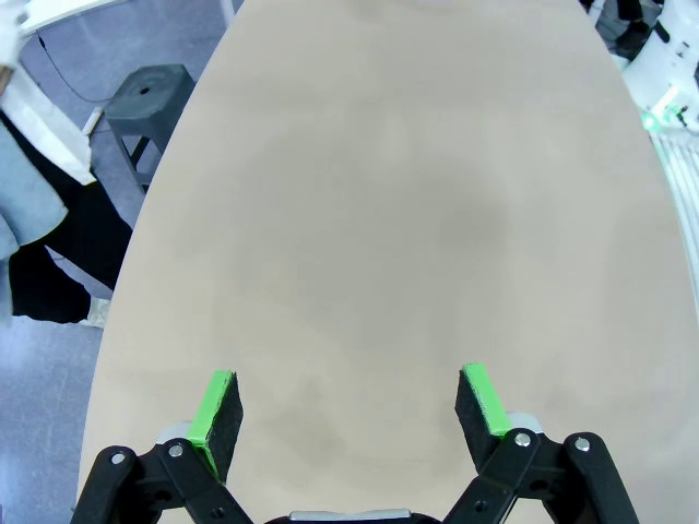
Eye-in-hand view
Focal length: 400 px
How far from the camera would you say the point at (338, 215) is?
about 35.5 cm
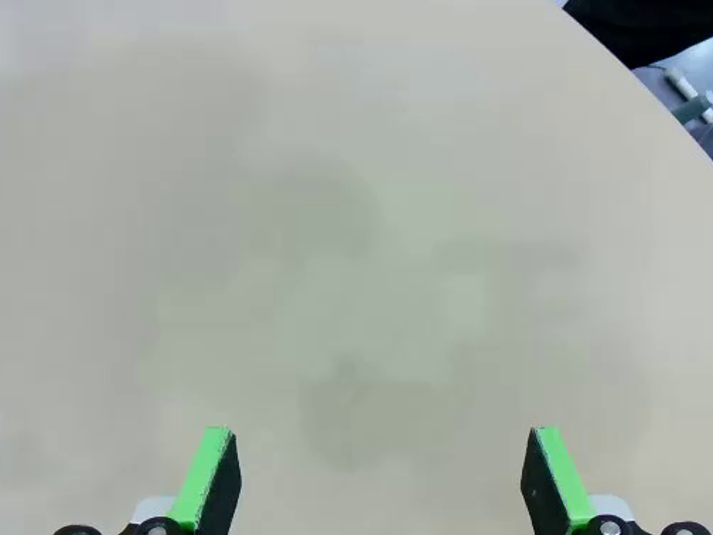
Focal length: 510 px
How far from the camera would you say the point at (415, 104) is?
about 29.2 cm
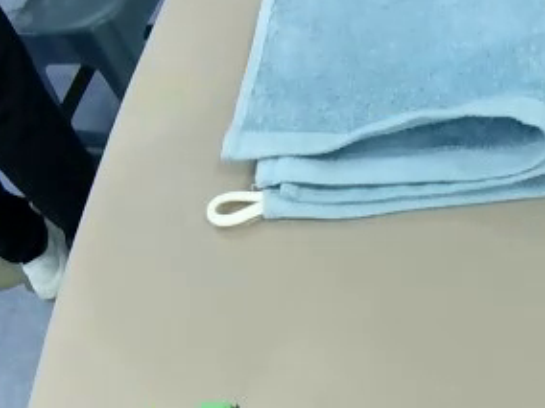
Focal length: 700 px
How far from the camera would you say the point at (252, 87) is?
about 41.2 cm
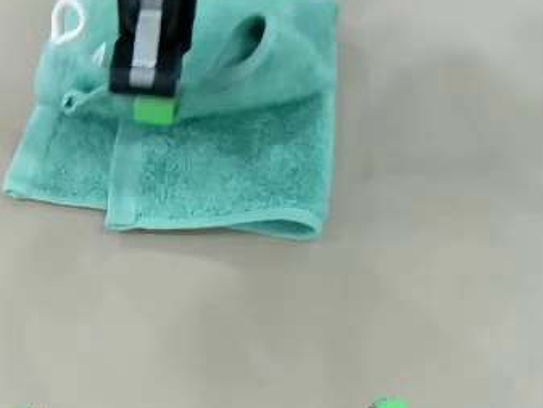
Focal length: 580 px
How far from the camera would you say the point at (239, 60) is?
about 37.1 cm
